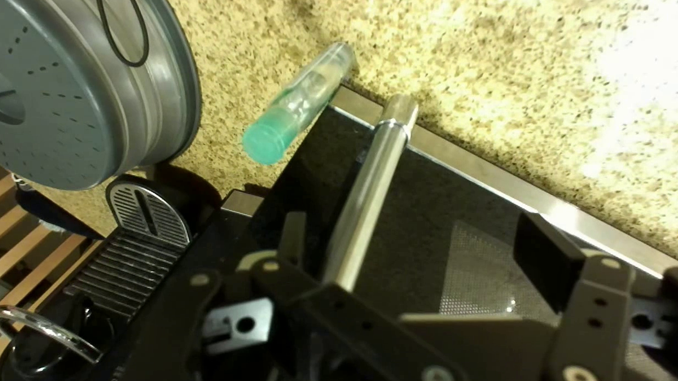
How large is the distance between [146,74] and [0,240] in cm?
86.4

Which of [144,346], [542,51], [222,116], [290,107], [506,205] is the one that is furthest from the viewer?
[222,116]

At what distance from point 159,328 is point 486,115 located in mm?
254

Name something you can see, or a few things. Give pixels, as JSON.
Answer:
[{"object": "slim clear green-capped bottle", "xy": [300, 104]}]

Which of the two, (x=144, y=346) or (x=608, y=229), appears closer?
(x=144, y=346)

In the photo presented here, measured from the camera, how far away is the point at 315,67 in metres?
0.25

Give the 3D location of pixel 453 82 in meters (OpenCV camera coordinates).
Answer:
(0.078, -0.074, 0.274)

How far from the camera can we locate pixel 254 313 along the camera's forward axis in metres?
0.11

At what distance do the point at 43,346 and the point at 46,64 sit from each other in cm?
21.9

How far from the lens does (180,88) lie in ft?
1.09

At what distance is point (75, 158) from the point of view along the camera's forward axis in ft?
1.09

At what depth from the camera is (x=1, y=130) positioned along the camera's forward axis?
341 millimetres

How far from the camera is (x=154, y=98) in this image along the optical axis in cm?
32.0

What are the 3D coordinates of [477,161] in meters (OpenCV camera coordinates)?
(0.100, -0.021, 0.292)

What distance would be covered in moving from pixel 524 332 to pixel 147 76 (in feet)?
1.02

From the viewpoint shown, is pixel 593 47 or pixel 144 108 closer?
pixel 593 47

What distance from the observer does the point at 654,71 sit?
0.761 ft

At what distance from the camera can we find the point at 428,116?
0.972 ft
